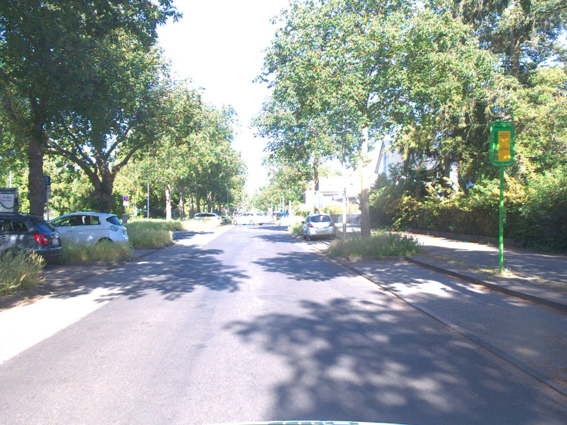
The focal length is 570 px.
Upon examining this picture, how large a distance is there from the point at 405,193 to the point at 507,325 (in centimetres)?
2997

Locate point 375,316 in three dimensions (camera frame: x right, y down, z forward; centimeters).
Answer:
(142, 153, 880)

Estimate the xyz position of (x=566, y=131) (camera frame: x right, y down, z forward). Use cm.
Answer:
(983, -269, 1988)

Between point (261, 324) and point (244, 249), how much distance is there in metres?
15.4

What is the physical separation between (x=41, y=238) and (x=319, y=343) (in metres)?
11.2

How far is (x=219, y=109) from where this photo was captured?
5947 centimetres

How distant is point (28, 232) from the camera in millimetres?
15395

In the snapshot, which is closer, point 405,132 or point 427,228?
point 405,132

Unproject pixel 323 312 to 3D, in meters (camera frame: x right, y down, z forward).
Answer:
(0.64, 1.51, 9.06)

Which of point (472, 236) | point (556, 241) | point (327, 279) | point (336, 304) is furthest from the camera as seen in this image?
point (472, 236)

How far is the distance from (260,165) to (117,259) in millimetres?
53027

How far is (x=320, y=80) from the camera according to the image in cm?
2106

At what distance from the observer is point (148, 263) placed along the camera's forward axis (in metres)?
18.2

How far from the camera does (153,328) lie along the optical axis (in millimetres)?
7642

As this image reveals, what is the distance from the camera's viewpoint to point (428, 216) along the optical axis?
105 ft

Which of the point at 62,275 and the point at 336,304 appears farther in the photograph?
the point at 62,275

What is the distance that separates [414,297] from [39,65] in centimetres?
1069

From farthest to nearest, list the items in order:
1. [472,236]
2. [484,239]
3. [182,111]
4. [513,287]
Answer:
[182,111]
[472,236]
[484,239]
[513,287]

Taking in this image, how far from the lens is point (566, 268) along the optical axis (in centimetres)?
1328

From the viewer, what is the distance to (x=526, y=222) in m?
20.3

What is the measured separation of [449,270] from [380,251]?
4.79 metres

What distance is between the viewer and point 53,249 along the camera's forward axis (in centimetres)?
1590

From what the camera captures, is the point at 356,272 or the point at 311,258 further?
the point at 311,258
